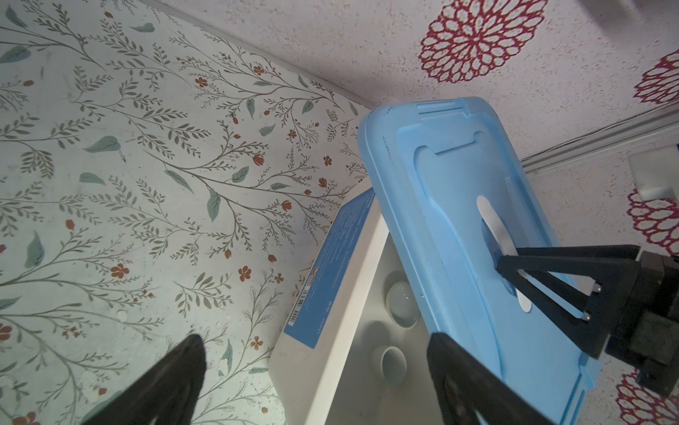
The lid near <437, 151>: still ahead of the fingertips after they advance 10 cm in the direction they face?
yes
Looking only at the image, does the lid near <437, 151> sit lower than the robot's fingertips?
No.
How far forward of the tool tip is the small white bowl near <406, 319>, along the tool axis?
210 mm forward.
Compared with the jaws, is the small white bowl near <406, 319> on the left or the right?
Right, no doubt.
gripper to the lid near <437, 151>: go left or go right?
Right.
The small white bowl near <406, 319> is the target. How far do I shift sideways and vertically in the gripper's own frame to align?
The gripper should go 147 mm right and 236 mm down.
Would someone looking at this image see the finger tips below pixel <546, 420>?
No.
